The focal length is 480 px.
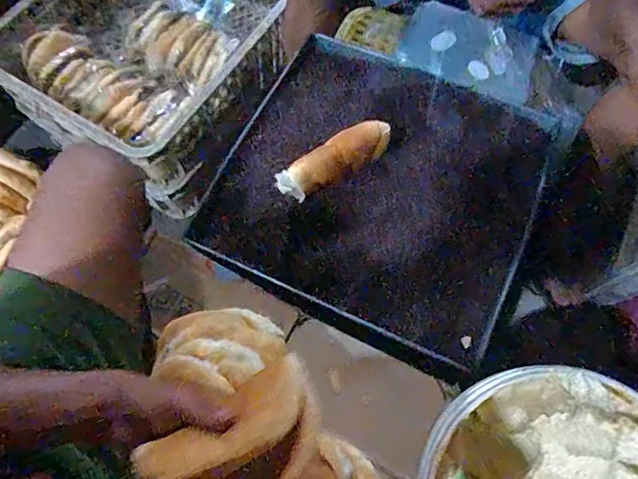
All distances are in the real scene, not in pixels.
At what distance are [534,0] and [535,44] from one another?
0.08 metres

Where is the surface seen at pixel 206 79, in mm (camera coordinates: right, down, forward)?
(-219, -311, 945)

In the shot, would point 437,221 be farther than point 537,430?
Yes

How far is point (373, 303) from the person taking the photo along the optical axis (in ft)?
2.26

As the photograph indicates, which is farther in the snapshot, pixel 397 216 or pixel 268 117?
pixel 268 117

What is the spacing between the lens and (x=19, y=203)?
1.01m

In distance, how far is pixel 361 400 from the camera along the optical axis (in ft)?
2.01

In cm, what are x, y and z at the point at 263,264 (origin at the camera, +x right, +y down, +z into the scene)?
(-8.0, 3.6, 69.7)

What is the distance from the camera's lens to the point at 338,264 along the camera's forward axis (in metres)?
0.70

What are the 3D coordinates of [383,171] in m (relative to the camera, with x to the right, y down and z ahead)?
(0.096, -0.100, 0.709)

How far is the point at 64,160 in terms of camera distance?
3.202 ft

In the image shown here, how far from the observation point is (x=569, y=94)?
90.0 centimetres

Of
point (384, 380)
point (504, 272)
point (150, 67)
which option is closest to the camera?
point (384, 380)

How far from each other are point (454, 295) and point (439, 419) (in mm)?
186

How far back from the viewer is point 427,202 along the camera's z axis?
28.42 inches

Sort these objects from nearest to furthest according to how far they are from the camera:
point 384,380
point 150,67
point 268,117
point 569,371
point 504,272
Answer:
1. point 569,371
2. point 384,380
3. point 504,272
4. point 268,117
5. point 150,67

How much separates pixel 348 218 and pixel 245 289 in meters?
0.18

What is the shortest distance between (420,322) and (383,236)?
135mm

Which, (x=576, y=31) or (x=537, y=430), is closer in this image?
(x=537, y=430)

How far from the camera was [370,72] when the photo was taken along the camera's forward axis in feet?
2.66

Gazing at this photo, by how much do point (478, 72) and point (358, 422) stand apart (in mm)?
609

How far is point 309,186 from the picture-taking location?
69.4 centimetres

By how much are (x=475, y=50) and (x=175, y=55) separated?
0.59m
